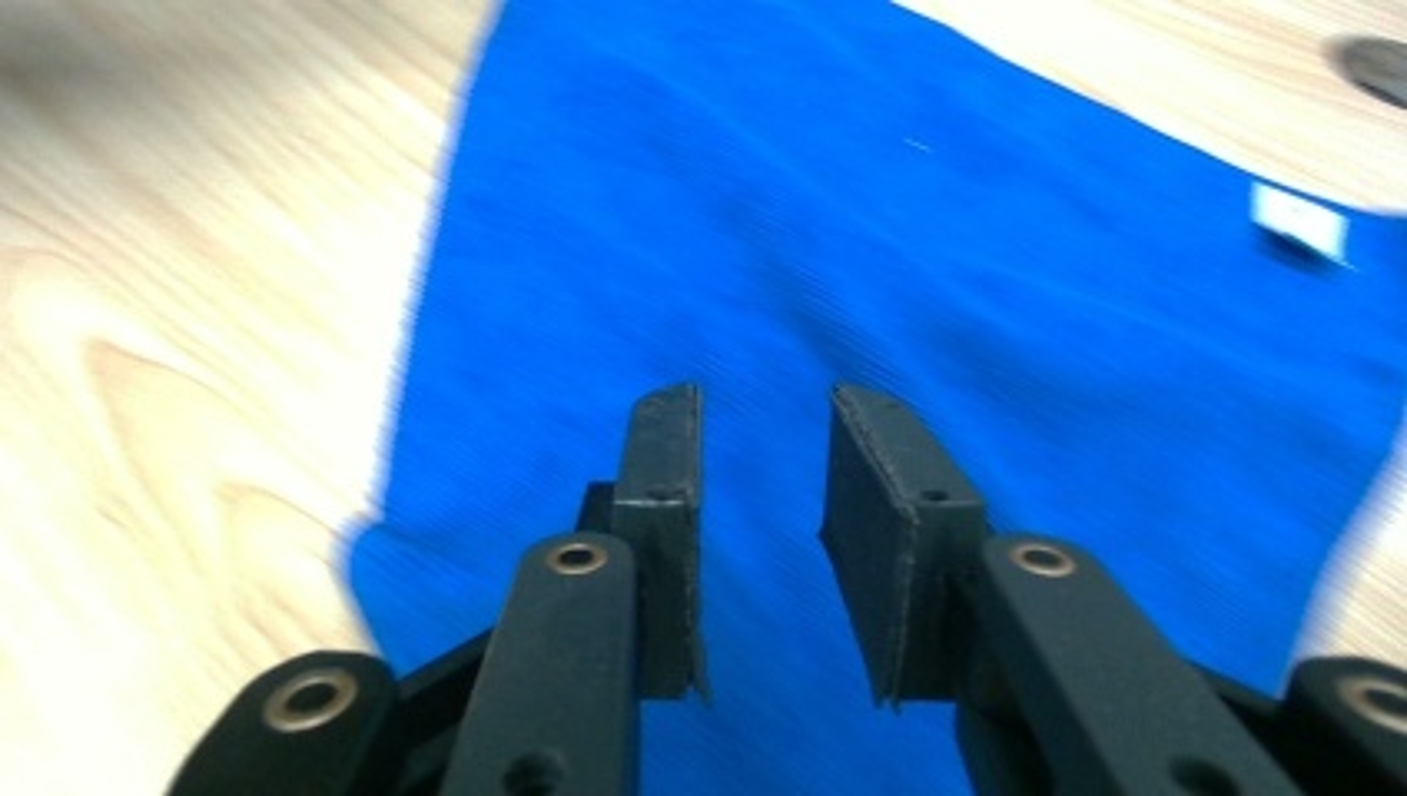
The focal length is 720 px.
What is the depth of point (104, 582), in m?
0.142
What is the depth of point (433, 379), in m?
0.171
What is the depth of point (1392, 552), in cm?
16.2
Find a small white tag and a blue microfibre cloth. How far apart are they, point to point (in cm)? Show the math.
Small white tag: at (1285, 213), depth ≈ 21.9 cm
Blue microfibre cloth: at (784, 203), depth ≈ 20.8 cm
Gap across the image ≈ 15.5 cm
Depth gap = 21.9 − 20.8 = 1.1 cm
Straight-line distance = √(gap across the image² + depth gap²) = √(15.5² + 1.1²) = 15.5 cm
